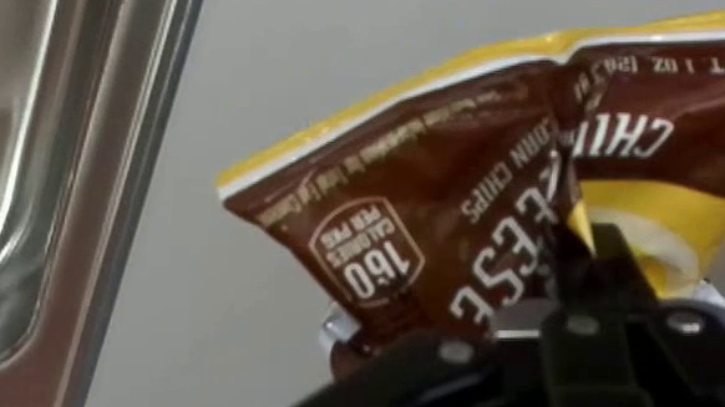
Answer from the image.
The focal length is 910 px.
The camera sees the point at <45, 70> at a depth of 19.7 in.
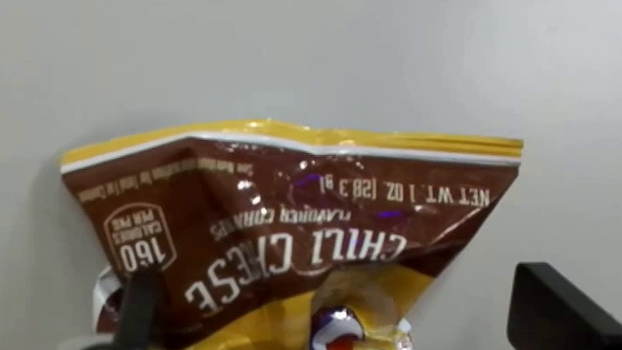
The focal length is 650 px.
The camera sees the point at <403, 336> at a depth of 7.9 in.
